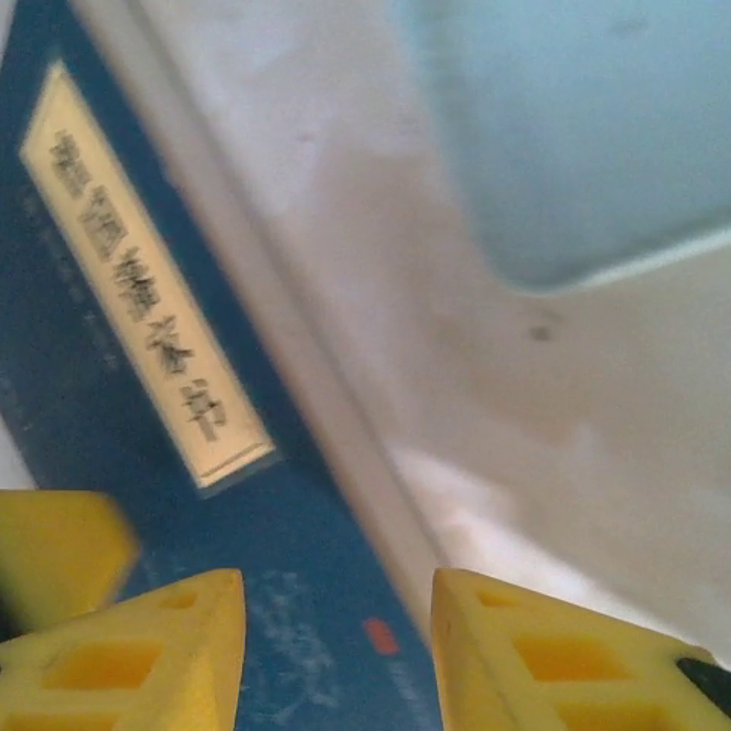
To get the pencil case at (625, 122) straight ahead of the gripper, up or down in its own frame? Shift up.
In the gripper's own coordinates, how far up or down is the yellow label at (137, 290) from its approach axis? The gripper should go 3.0 centimeters up.
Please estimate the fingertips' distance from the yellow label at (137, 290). 8.3 centimeters, roughly.
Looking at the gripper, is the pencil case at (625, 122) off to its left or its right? The answer is right.
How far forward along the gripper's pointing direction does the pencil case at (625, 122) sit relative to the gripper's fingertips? It's 1.5 centimeters.
